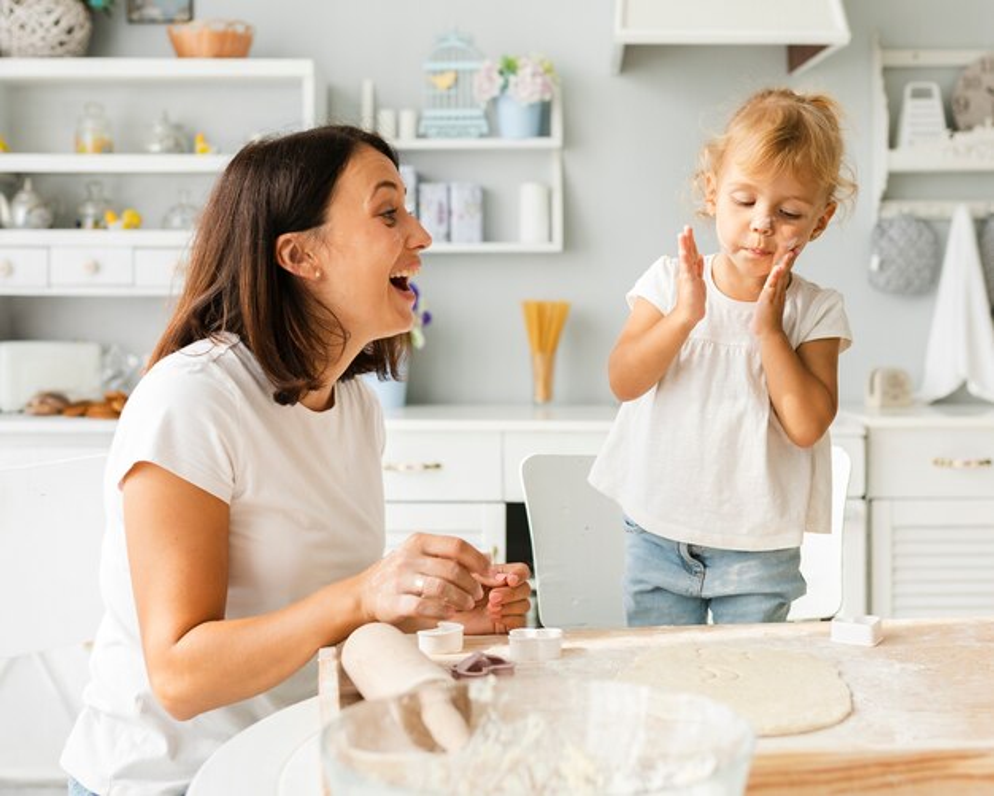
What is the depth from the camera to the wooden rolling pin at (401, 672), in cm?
92.1
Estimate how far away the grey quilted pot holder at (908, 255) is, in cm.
349.6
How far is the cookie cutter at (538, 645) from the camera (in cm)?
112.0
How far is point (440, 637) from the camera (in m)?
1.137
